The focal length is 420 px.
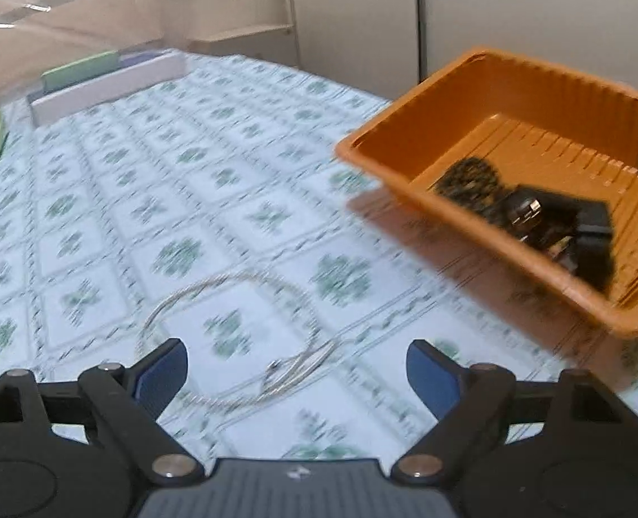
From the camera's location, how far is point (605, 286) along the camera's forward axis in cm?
21.2

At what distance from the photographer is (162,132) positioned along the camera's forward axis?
552mm

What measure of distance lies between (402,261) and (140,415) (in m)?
0.24

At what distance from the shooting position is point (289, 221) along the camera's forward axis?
1.125 ft

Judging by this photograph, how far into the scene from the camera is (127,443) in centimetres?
6.5

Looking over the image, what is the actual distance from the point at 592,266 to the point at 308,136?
35.9 centimetres

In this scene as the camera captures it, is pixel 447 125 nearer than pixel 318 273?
No

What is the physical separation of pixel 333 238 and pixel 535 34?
1122mm

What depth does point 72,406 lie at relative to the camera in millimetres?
83

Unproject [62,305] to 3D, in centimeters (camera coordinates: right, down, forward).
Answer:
(-19.6, 3.8, 27.8)

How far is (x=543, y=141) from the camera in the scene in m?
0.33

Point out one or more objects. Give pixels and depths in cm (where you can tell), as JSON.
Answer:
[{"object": "floral tablecloth", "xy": [129, 202], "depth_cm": 39.6}, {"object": "flat white box", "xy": [106, 84], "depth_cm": 73.0}, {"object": "thin pearl necklace", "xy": [242, 337]}]

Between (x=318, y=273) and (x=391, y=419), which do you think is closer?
(x=391, y=419)

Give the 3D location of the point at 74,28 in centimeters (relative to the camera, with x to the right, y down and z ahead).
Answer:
(-98.9, -93.5, 130.8)

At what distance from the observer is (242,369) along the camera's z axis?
0.747 feet

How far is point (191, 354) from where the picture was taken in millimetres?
238

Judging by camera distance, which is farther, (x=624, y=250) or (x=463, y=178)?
(x=463, y=178)

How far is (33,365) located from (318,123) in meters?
0.43
